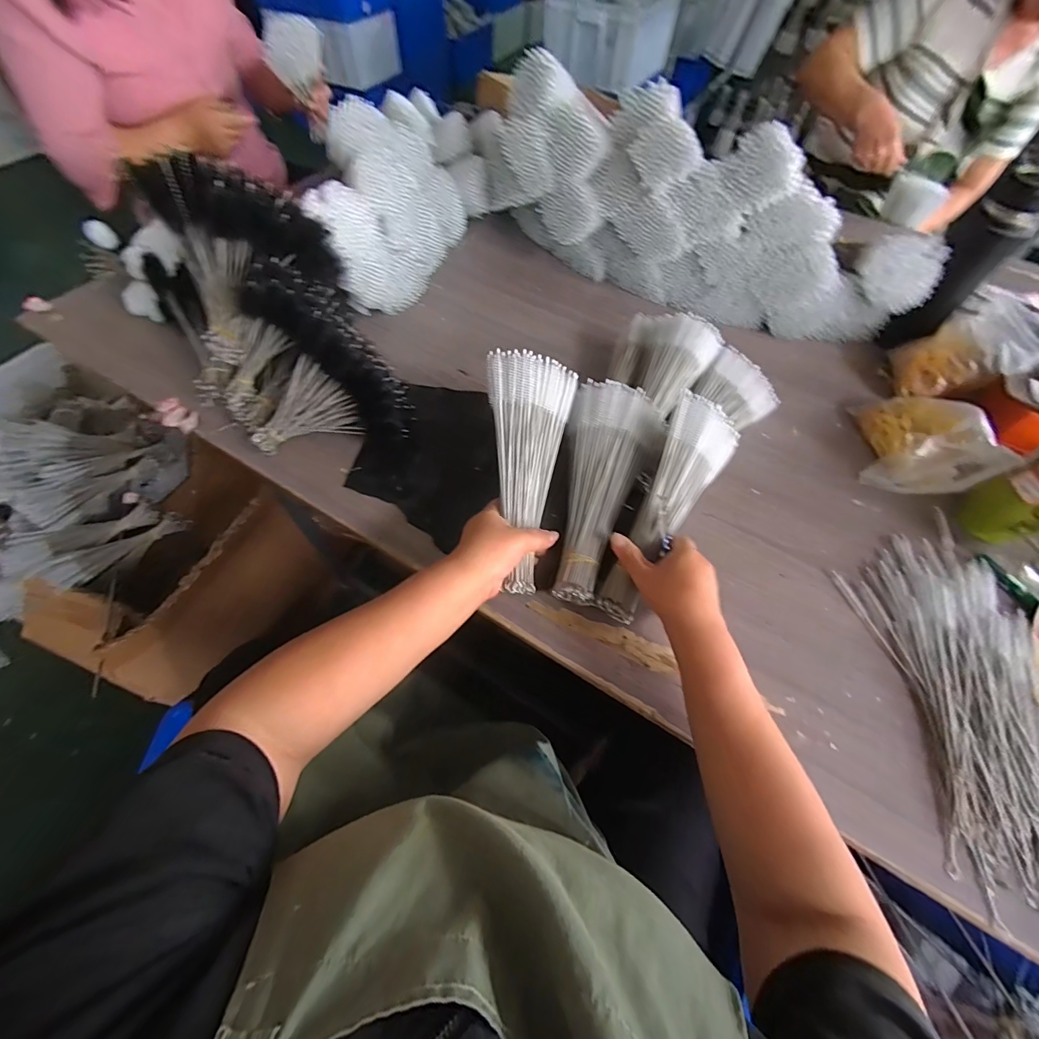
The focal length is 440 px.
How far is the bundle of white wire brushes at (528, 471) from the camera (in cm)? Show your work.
Opposite edges: (531, 351), (531, 594)
Physical size ≈ 26.5 cm
Apparent size = 594 − 351 = 243 px
Distance = focal length × physical size ÷ apparent size = 440 × 26.5 ÷ 243 = 48.0 cm
